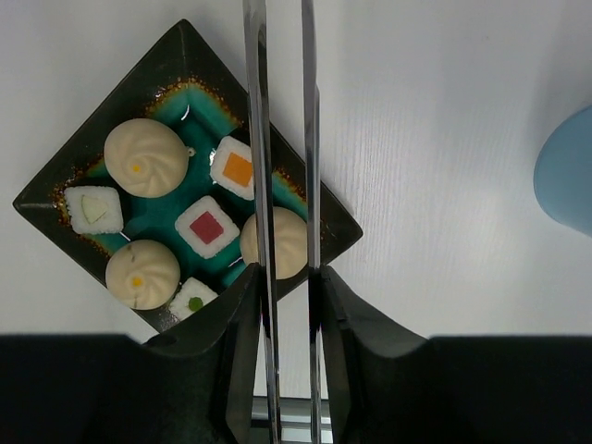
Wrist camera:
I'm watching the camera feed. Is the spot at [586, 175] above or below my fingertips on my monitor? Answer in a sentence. The spot at [586, 175] appears above the fingertips in the camera image.
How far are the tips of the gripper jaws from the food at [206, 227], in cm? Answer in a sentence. The distance separating the food at [206, 227] from the fingertips is 15.0 centimetres.
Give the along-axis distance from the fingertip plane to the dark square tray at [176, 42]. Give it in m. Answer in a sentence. Projected onto the approach axis, the distance from the fingertips to the dark square tray at [176, 42] comes to 0.171 metres.
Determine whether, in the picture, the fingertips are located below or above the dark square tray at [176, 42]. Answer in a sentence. In the picture, the fingertips are below the dark square tray at [176, 42].
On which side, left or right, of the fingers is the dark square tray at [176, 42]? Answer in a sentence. The dark square tray at [176, 42] lies to the gripper's left.
